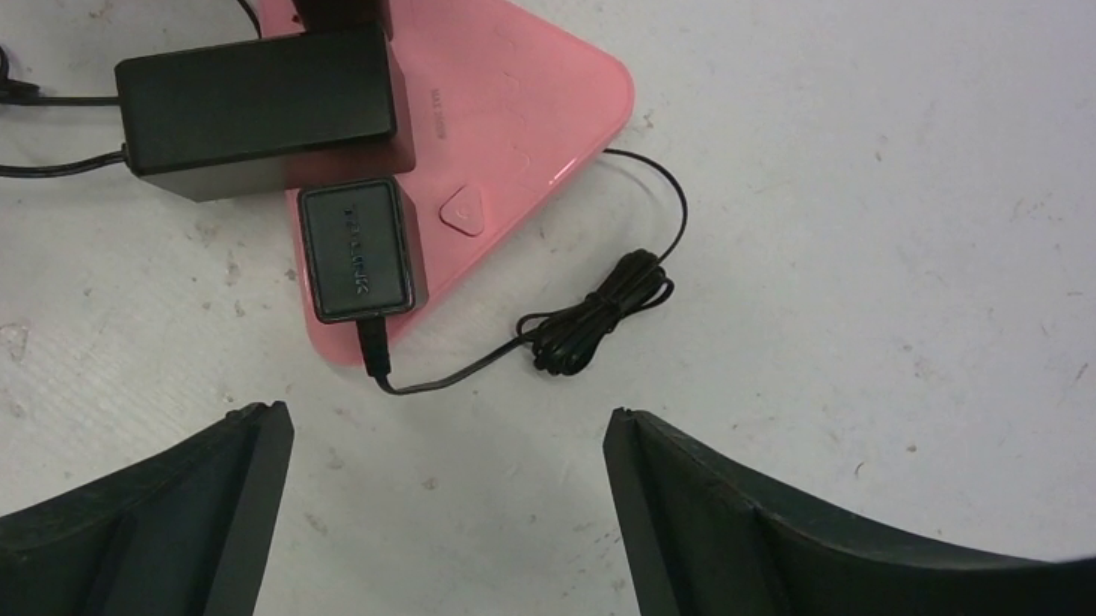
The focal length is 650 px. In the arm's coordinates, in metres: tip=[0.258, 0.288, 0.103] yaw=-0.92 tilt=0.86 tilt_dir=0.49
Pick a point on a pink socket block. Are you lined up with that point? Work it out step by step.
Pink socket block: pixel (522, 97)
Spot straight below the gripper: (402, 377)
Error right in the image: about 0.033 m
Error up in the image: about 0.093 m
Image right, in the arm's axes = (cos(yaw), sin(yaw)) = (cos(-0.92), sin(-0.92)) = (0.606, -0.796)
Image up, in the arm's axes = (-sin(yaw), cos(yaw)) = (0.796, 0.606)
Move = error right * image right + error up * image up = 0.033 * (0.606, -0.796) + 0.093 * (0.796, 0.606) = (0.094, 0.030) m
New position = tip + move = (0.258, 0.288) + (0.094, 0.030) = (0.352, 0.318) m
Distance to move = sqrt(0.094^2 + 0.030^2) = 0.099 m
Lined up (within 0.02 m)? 0.099 >= 0.02, so no
